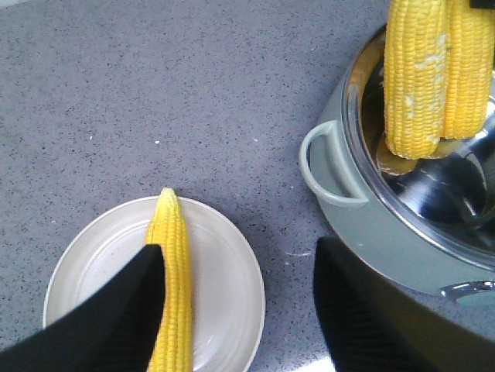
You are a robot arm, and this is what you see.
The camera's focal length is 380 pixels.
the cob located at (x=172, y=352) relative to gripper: 5.0 cm to the left, 17.8 cm down, 13.4 cm forward
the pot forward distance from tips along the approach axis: 13.7 cm
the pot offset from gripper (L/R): 12.9 cm to the right
